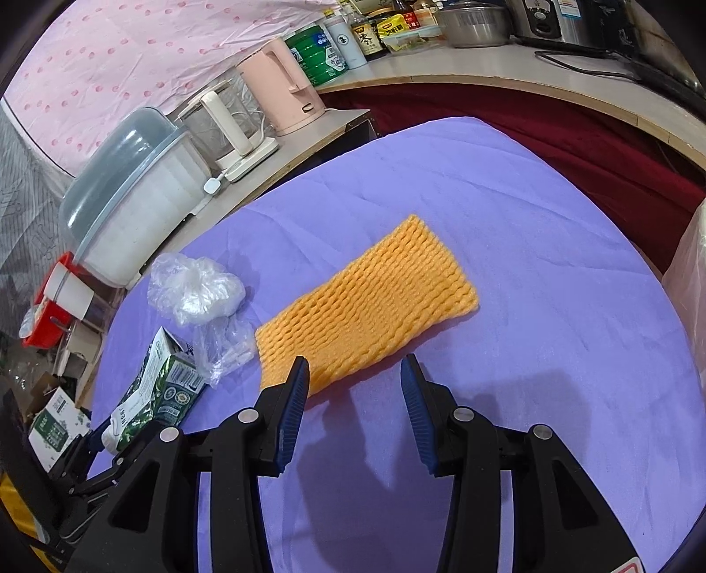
The distance between the lens and point (517, 92) is 246 millimetres.
Point (369, 135) is more remote from the camera than point (338, 278) by 330 millimetres.
The range from the camera to point (185, 142) is 429 millimetres.
The depth of point (362, 115) is 459 millimetres.
The estimated depth of point (386, 373) from the camera is 138 millimetres.
